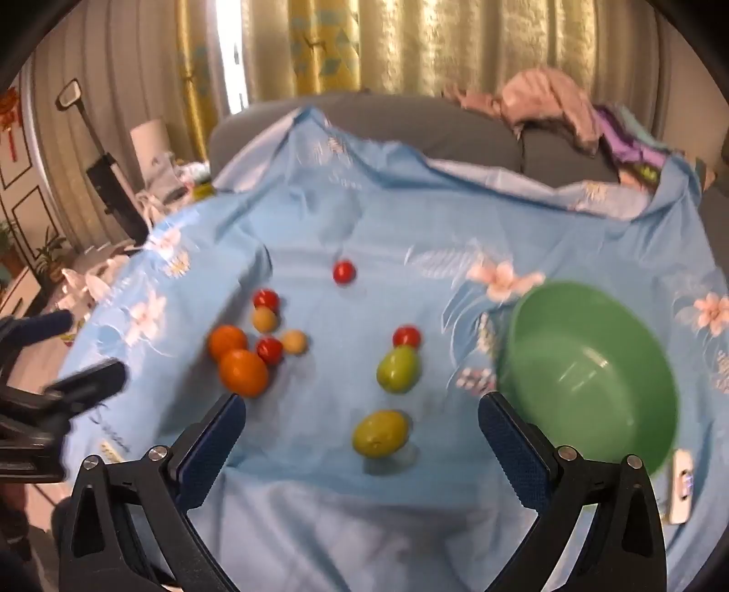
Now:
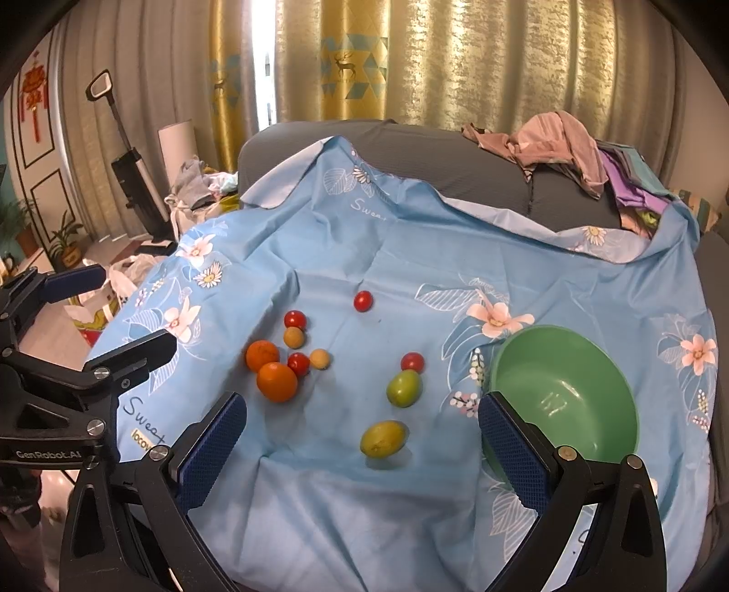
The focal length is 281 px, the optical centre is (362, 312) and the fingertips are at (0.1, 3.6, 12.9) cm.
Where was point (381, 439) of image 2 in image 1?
[377, 433]
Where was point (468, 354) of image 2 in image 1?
[474, 322]
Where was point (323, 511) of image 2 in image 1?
[307, 532]
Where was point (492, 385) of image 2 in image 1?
[509, 354]
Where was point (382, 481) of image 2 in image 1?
[378, 491]
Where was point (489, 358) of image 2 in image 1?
[499, 325]
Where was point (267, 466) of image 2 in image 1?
[233, 480]
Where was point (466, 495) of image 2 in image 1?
[487, 502]
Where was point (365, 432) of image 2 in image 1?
[357, 426]
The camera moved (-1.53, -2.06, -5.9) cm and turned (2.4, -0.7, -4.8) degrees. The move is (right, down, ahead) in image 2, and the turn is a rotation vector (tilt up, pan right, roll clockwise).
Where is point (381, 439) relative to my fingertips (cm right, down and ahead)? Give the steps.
Same point in image 1: (377, 433)
Lens distortion: too large to triangulate
Depth by eye ≈ 24.2 cm
Right of the camera ≈ 1.7 cm
Down from the camera ≈ 11.8 cm
Offset = (right, down, depth) - fingertips = (1.7, 11.8, 24.2) - (0.1, 3.6, 12.9) = (1.6, 8.2, 11.3) cm
Is that point where the fingertips would close? no
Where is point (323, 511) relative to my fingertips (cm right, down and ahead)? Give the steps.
Same point in image 1: (307, 532)
Lens distortion: too large to triangulate
Depth by eye ≈ 19.9 cm
Right of the camera ≈ -3.4 cm
Down from the camera ≈ 17.3 cm
Offset = (right, down, depth) - fingertips = (-3.4, 17.3, 19.9) - (0.1, 3.6, 12.9) = (-3.5, 13.7, 7.0) cm
Is that point where the fingertips would close? no
